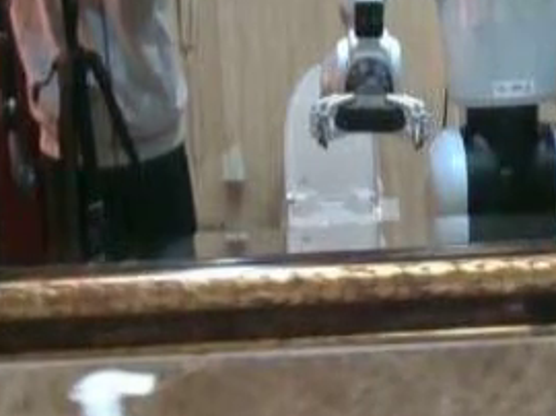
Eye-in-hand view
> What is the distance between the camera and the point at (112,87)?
48.5 inches
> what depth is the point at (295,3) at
89.3 inches
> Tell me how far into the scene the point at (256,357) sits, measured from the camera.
15.9 inches
